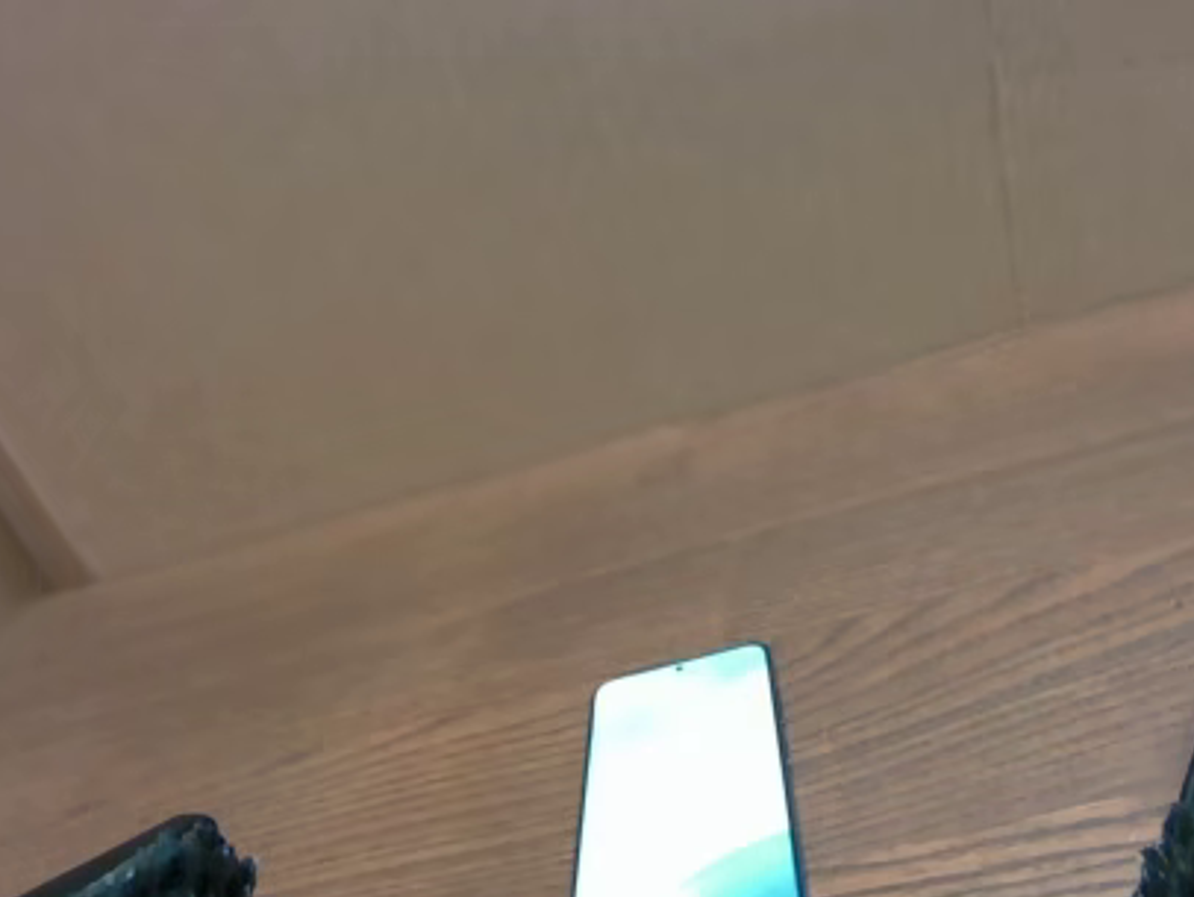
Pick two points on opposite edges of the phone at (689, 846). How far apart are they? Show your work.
True span ≈ 7.4 cm
Endpoints: (576, 862), (798, 832)
Apparent span = √((798 - 576)² + (862 - 832)²) = 224 px
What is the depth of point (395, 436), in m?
0.637
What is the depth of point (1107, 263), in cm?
58.3
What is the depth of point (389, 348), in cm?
60.8
